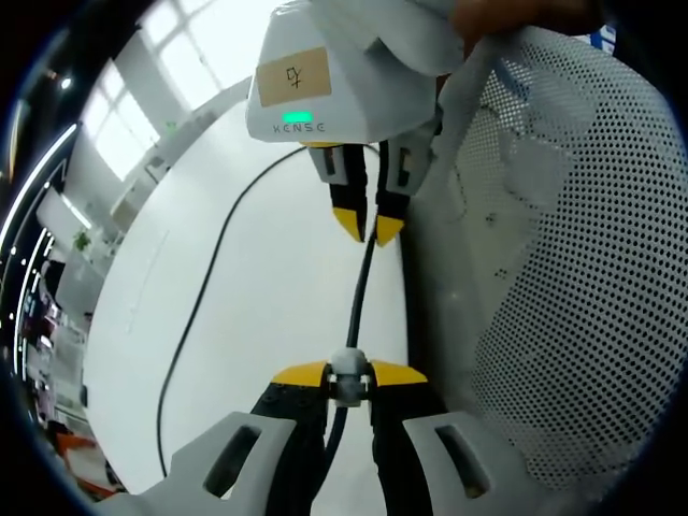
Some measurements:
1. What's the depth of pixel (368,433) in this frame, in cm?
The depth is 15.1 cm.
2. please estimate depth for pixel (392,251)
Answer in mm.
Depth: 241 mm.
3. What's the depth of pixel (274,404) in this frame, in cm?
Close to 6.9 cm.
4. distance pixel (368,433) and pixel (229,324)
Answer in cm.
Around 20.5 cm, point to point.
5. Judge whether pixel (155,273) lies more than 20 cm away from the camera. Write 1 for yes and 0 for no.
1
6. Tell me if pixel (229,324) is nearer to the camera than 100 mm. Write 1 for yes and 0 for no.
0
